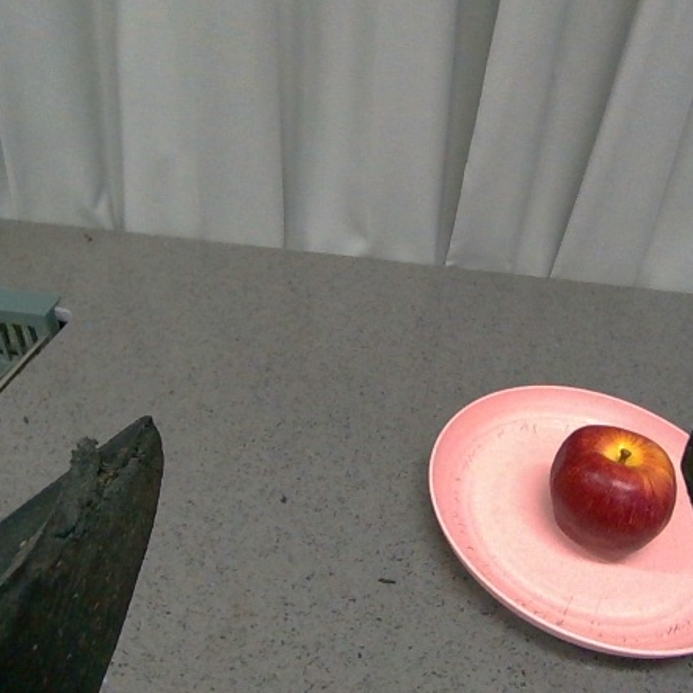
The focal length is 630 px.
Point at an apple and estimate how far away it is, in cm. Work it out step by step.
Pixel: (613, 482)
Endpoints: (583, 545), (638, 435)
Apparent span = √((638 − 583)² + (545 − 435)²) = 123 px
Real span ≈ 8.1 cm
Distance from the camera = focal length × real span / apparent span = 630 × 8.1 / 123 = 41.5 cm
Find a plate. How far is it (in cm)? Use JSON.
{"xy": [648, 605], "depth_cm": 39.0}
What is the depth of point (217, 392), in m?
0.54
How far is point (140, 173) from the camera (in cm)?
74.9
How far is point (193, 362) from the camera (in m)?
0.57
